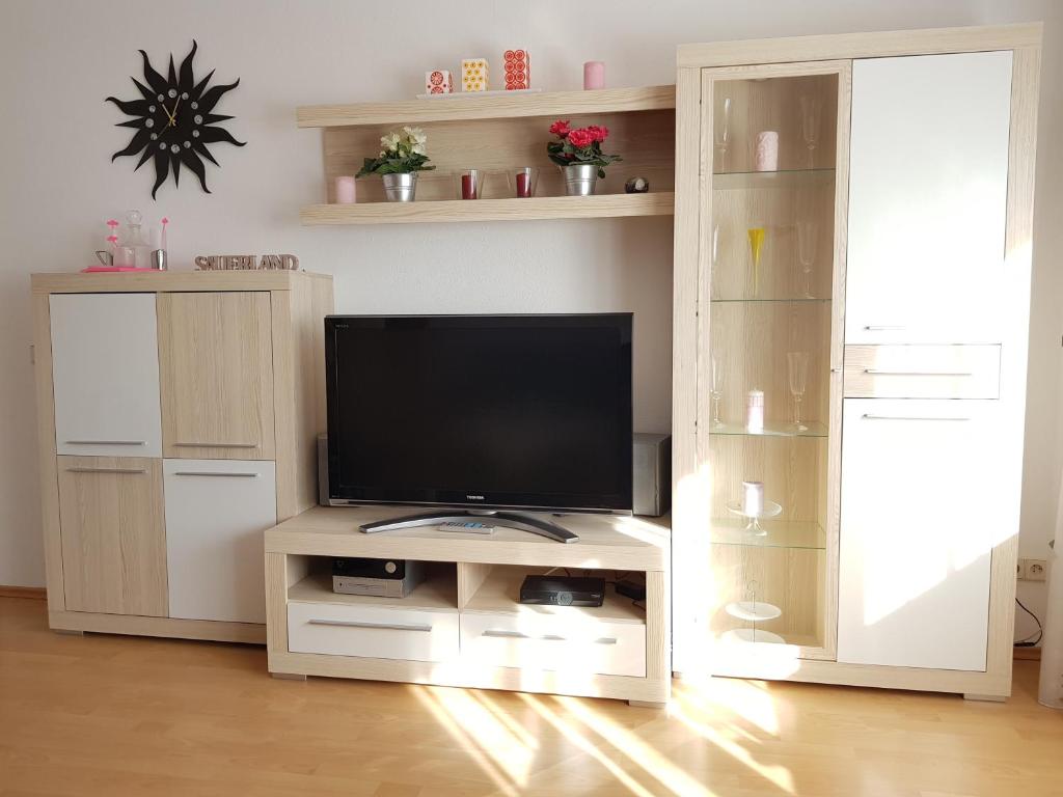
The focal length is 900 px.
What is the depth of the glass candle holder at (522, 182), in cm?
305.3
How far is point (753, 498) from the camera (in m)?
2.920
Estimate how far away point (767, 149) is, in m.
2.779
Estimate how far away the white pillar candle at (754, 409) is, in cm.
288.9
